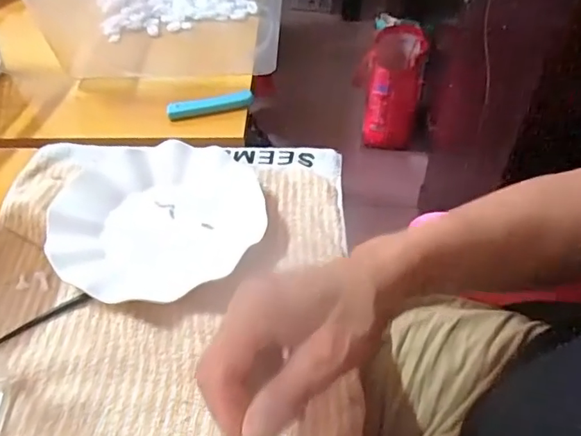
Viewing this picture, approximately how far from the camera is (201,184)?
493 mm

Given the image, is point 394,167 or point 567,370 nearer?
point 567,370

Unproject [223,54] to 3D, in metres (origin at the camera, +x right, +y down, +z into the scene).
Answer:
(-0.091, -0.223, 0.699)

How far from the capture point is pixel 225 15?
0.755 metres

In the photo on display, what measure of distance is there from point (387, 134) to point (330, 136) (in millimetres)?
288

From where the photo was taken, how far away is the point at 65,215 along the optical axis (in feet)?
1.497

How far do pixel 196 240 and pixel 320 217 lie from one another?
11.4cm

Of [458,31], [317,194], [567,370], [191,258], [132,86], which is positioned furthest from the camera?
[458,31]

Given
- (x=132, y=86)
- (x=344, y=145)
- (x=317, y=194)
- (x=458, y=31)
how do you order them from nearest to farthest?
(x=317, y=194)
(x=132, y=86)
(x=458, y=31)
(x=344, y=145)

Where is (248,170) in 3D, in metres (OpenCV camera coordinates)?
(-0.040, -0.045, 0.490)

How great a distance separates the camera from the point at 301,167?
0.516 meters

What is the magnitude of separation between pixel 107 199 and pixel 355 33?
140.0 centimetres

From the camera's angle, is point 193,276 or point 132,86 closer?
point 193,276

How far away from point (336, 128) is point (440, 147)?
1.156 feet

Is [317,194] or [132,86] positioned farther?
[132,86]

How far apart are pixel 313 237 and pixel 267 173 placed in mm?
99

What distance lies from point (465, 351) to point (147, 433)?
0.850ft

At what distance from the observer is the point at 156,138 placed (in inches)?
22.50

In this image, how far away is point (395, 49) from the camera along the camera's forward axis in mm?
1227

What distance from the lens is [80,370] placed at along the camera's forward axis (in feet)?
1.232

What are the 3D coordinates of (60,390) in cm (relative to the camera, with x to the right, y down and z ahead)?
(-16.3, 12.3, 36.4)

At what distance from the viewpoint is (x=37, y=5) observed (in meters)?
0.704

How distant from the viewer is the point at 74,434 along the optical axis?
1.124 feet
